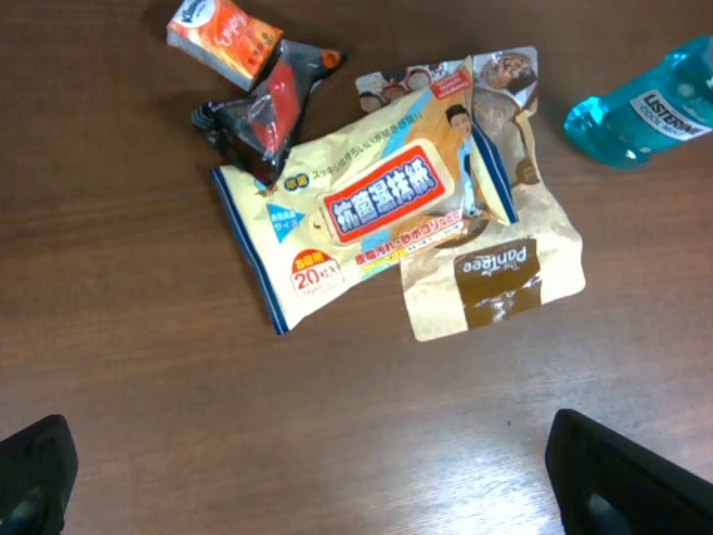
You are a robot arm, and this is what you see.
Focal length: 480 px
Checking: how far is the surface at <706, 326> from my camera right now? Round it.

Its depth is about 50 cm.

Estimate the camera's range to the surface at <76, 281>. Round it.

Depth: 34 cm.

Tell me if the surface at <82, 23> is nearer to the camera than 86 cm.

Yes

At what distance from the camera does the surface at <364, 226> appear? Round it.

Around 36 cm.

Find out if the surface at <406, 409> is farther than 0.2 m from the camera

Yes

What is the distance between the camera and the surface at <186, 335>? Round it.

Somewhere near 36 cm.

